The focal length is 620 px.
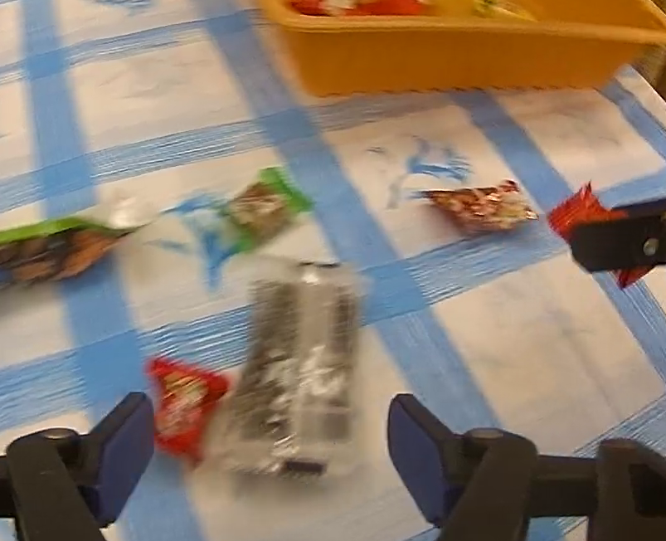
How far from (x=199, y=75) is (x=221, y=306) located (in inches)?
6.43

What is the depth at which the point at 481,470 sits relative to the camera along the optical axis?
88mm

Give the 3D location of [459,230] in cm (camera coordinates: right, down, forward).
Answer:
(6.2, -1.9, 29.7)

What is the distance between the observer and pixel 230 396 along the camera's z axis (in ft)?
0.73

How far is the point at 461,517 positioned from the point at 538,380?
0.19m

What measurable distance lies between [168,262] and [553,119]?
0.25m

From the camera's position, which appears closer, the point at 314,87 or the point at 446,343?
the point at 446,343

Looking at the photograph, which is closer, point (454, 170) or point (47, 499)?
point (47, 499)

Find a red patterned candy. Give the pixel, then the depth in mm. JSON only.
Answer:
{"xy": [483, 207], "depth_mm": 287}

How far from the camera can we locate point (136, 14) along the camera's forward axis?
38.5 cm

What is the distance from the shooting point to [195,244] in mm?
273

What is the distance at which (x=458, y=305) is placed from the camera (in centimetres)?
27.1

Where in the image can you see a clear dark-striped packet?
(300, 369)

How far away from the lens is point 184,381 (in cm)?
21.6

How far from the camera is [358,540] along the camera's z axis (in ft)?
0.67

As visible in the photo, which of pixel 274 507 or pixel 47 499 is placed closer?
pixel 47 499

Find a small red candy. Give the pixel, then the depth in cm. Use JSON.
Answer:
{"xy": [184, 394], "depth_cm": 21.2}

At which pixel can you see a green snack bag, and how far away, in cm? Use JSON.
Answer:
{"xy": [14, 261], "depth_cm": 22.9}

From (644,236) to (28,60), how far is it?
1.175 ft

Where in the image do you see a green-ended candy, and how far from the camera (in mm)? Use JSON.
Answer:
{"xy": [259, 212], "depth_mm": 273}

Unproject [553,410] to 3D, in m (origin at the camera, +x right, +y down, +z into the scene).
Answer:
(0.093, 0.058, 0.244)

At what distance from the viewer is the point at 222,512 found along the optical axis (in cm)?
20.5
